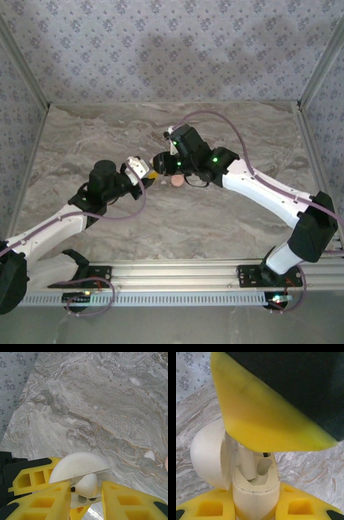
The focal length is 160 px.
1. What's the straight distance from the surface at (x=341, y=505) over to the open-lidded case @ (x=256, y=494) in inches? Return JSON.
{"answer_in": 9.8}
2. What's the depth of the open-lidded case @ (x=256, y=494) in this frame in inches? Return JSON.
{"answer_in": 2.4}
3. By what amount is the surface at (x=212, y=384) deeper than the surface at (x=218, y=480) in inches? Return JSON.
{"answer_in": 20.7}
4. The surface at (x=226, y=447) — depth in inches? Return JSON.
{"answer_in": 2.6}
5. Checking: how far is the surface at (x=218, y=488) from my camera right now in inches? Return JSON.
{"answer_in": 3.0}
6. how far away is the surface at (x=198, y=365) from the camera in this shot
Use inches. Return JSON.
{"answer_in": 22.8}
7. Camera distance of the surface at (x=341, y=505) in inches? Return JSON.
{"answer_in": 10.1}
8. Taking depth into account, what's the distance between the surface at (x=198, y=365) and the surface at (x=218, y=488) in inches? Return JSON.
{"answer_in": 24.1}
